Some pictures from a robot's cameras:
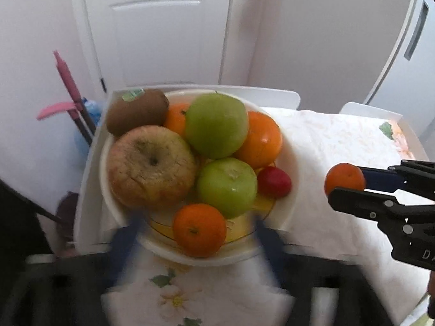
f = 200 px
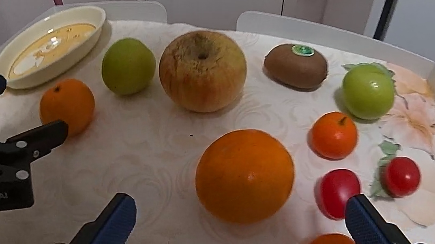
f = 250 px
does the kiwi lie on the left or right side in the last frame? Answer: Right.
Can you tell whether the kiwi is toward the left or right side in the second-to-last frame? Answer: Left.
